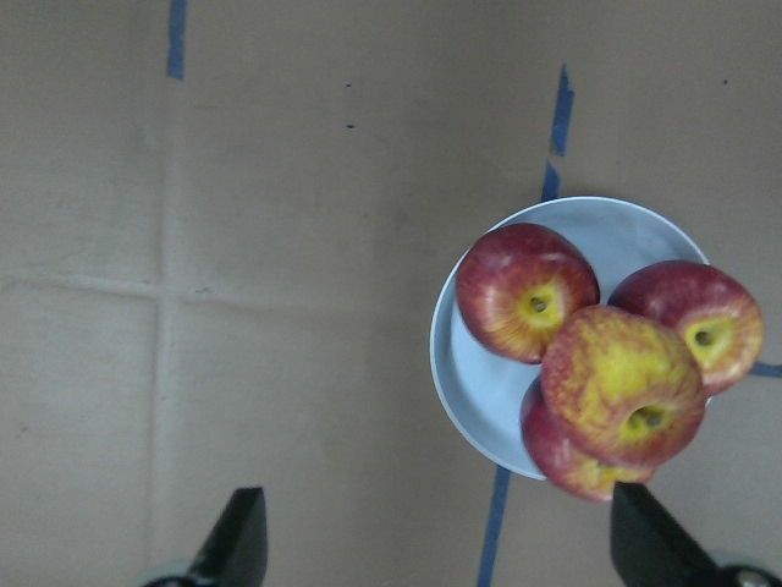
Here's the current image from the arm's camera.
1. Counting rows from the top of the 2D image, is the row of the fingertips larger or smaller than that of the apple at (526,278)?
larger
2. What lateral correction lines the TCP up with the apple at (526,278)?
5.4 centimeters right
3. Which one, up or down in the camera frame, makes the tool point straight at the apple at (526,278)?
up
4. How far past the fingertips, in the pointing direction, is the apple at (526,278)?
around 13.5 centimeters
